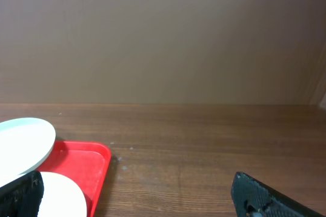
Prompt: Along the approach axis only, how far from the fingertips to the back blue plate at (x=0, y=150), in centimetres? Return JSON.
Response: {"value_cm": 25.7}

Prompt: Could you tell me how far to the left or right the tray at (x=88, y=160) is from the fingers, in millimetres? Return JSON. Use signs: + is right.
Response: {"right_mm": -99}

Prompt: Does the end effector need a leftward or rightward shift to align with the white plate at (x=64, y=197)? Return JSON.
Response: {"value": "left"}

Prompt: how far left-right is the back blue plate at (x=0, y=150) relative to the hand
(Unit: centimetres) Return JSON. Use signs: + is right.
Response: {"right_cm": -28.6}

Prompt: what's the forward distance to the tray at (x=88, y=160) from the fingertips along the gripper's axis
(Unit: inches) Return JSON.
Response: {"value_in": 9.3}

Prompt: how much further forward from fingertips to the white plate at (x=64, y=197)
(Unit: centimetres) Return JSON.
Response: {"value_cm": 14.0}

